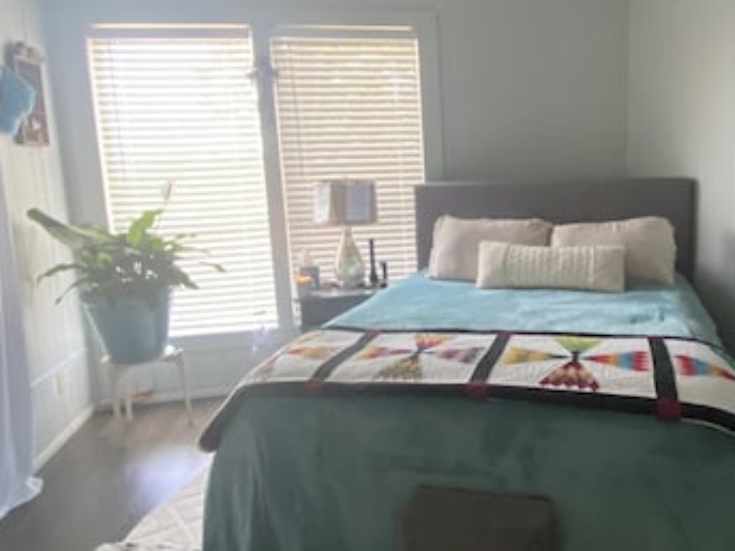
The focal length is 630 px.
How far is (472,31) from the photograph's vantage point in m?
3.54

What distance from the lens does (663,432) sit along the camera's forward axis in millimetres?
1350

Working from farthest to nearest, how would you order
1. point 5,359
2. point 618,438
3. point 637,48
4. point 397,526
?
1. point 637,48
2. point 5,359
3. point 397,526
4. point 618,438

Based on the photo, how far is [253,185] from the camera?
3.71 m

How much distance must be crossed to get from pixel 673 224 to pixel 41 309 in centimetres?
314

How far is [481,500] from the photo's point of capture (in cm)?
150

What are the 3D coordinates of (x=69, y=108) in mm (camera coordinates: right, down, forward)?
(-1512, -882, 3600)

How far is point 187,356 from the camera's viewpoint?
3.83 meters

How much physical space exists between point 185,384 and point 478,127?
2.13m

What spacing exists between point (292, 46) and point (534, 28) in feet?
4.55

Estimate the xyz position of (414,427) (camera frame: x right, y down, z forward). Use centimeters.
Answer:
(13, 39, 162)

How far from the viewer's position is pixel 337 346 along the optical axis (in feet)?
6.58

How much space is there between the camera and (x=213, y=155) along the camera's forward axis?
367cm

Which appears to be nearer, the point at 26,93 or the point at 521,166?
the point at 26,93

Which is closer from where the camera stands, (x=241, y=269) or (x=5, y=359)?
(x=5, y=359)

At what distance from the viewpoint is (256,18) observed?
352 centimetres

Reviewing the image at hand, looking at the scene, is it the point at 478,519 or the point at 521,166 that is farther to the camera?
the point at 521,166

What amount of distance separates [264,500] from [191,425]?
5.80ft

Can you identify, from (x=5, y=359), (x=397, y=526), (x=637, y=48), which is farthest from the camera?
(x=637, y=48)

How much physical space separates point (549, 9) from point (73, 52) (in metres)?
2.58

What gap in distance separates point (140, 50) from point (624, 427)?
322 centimetres

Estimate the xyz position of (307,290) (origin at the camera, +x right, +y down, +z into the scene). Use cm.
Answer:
(-29, 8, 344)

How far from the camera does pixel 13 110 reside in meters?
3.00
